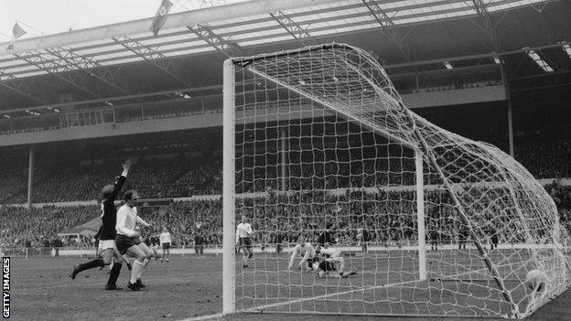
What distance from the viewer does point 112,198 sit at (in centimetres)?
1079

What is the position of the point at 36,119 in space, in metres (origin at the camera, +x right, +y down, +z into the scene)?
(-22.57, -3.73, 56.59)

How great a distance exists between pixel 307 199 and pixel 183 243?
15.7 metres

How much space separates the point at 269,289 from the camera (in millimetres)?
11312

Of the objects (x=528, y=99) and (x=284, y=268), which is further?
(x=528, y=99)

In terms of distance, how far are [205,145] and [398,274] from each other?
1566 inches

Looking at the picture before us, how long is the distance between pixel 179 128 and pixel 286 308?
42.5 metres

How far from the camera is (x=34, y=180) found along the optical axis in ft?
193

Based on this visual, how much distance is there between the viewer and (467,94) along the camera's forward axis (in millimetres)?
40094

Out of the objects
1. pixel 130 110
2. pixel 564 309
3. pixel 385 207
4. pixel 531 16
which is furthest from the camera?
pixel 130 110

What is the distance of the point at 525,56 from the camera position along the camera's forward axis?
3959 cm

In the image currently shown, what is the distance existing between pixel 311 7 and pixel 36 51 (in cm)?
1983

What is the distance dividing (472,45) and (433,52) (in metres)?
2.51

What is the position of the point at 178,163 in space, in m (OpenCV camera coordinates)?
(-9.10, 0.23, 53.38)

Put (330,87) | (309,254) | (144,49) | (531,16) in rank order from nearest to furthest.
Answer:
1. (330,87)
2. (309,254)
3. (531,16)
4. (144,49)

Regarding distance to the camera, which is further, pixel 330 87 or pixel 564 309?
pixel 330 87

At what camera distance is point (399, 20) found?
114 ft

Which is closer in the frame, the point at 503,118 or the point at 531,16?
the point at 531,16

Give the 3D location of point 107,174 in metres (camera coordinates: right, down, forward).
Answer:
(-15.59, 1.20, 54.75)

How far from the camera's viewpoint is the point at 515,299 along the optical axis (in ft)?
30.1

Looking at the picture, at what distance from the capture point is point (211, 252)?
36094 mm

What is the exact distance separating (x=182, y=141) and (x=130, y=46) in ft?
49.5

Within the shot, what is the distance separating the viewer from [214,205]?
148 feet
